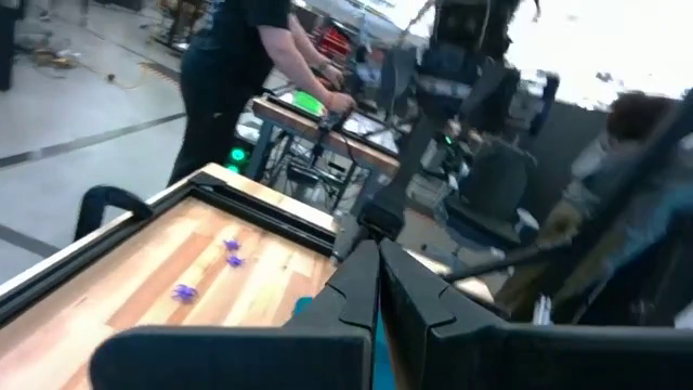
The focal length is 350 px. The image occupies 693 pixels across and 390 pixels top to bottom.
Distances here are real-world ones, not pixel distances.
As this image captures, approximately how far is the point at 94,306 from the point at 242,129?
2.00 meters

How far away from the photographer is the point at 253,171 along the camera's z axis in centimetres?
188.2

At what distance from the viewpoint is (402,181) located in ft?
2.24

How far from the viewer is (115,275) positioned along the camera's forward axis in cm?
45.2

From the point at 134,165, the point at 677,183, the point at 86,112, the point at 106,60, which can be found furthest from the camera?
the point at 106,60

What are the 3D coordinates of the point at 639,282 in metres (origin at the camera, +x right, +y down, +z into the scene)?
(0.569, 0.165, 0.679)

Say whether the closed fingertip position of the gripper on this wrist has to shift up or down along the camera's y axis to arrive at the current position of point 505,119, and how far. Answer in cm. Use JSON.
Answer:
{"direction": "up", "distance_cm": 8.8}

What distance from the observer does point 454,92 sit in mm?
320

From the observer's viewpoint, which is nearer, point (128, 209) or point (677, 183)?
point (128, 209)

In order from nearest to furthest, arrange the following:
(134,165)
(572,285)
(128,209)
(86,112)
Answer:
(128,209) < (572,285) < (134,165) < (86,112)

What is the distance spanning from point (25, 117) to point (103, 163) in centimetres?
66.1

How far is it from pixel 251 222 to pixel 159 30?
629.2cm

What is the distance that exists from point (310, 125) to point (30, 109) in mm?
2214

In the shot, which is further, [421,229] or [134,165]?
[421,229]

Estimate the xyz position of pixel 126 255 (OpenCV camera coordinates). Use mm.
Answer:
(-314, 81, 490)

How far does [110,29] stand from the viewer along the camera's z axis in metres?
5.03

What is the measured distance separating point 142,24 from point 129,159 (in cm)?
459.8

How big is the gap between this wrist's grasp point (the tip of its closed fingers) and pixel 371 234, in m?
0.59

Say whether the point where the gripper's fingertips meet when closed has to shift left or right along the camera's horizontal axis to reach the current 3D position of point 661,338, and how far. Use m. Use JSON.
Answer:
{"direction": "right", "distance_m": 0.022}

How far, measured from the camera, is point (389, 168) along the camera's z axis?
1.64 metres

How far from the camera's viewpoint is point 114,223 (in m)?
0.51

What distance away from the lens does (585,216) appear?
0.66 m

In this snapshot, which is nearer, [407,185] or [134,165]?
[407,185]

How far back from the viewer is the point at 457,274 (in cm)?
71.9

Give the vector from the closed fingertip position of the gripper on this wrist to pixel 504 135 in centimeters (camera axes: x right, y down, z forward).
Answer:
(13.3, -7.6, 21.1)

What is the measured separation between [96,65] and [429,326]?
4.88m

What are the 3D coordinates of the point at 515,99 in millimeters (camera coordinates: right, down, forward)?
(147, -87, 306)
